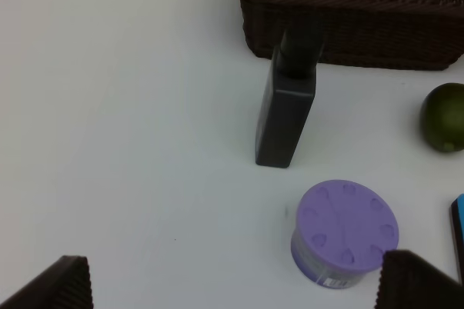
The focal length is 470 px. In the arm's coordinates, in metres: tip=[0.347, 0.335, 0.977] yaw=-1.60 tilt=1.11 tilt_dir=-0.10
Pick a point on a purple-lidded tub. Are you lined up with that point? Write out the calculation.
Purple-lidded tub: pixel (346, 232)
Spot straight below the gripper: below the image
Gap right in the image ≈ 0.115 m
Gap up in the image ≈ 0.121 m
Image right, in the arm's axes = (cos(yaw), sin(yaw)) = (cos(-1.60), sin(-1.60)) = (-0.029, -1.000)
Image up, in the arm's axes = (-sin(yaw), cos(yaw)) = (1.000, -0.029)
Move = gap right × image right + gap up × image up = 0.115 × (-0.029, -1.000) + 0.121 × (1.000, -0.029) = (0.118, -0.119) m
Target = tip + move = (0.347, 0.335) + (0.118, -0.119) = (0.465, 0.216) m
Length of the move = √(0.118² + (-0.119)²) = 0.168 m
Lined up (within 0.02 m)? 0.168 ≥ 0.02, so no
